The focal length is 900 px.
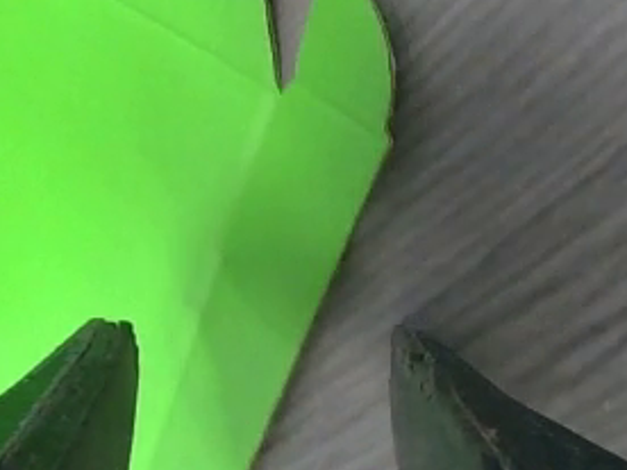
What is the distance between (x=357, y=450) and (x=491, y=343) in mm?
37

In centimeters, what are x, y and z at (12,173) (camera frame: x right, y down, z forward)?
(-6.5, -1.3, 19.1)

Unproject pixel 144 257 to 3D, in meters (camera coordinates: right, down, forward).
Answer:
(-0.034, 0.005, 0.176)

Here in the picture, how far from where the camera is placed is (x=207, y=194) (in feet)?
0.53

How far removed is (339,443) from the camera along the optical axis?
0.17 meters

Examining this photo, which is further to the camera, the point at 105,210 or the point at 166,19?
the point at 105,210

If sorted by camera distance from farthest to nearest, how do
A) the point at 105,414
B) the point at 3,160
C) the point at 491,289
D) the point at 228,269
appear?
1. the point at 3,160
2. the point at 228,269
3. the point at 491,289
4. the point at 105,414

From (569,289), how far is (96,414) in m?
0.07

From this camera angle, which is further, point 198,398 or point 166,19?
point 198,398

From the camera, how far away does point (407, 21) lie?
136 millimetres

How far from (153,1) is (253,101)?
1.03 inches

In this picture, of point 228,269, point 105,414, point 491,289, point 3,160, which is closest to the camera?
point 105,414

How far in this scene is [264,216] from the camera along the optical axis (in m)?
0.16

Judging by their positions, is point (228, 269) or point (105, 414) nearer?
point (105, 414)

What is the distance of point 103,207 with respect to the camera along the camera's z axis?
179 mm

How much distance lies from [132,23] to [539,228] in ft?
0.26

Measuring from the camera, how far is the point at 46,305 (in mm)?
198

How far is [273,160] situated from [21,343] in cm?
9.0

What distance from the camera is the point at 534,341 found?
5.52 inches

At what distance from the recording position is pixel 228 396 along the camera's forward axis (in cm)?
17.5

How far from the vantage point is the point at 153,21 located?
0.16 meters

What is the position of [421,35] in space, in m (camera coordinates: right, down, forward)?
(0.016, -0.030, 0.136)
